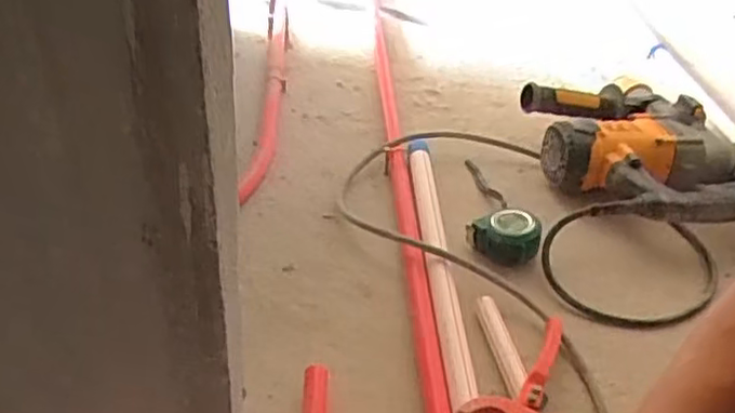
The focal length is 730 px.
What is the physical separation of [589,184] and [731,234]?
0.166 meters

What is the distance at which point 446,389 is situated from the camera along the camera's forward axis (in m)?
0.632

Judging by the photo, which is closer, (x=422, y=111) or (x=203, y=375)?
(x=203, y=375)

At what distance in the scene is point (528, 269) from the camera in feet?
2.427

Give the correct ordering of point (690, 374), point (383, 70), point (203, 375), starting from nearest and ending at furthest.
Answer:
point (203, 375)
point (690, 374)
point (383, 70)

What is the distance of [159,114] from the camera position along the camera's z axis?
0.851 ft

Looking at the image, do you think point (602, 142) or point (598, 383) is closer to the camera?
point (598, 383)

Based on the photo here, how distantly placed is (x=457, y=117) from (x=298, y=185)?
28.4 centimetres

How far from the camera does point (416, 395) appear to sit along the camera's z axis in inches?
24.61

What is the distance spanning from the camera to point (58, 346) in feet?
1.046

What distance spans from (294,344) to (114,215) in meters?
0.394

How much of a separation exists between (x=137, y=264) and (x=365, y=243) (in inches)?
18.19

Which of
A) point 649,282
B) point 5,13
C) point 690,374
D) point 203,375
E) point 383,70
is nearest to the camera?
point 5,13

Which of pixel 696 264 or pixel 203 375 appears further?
pixel 696 264

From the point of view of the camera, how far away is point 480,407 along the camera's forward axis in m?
0.542

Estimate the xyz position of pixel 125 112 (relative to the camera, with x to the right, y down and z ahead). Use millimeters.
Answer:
(-82, -31, 259)

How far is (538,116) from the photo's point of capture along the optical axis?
1.001 meters

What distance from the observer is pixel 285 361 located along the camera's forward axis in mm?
639

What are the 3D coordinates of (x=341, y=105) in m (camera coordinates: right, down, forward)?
(-0.036, -0.143, 1.062)

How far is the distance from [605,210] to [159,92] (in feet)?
2.029

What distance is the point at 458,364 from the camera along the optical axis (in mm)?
650

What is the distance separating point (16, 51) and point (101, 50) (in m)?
0.027

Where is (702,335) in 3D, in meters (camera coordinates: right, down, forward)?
(0.184, 0.071, 0.388)
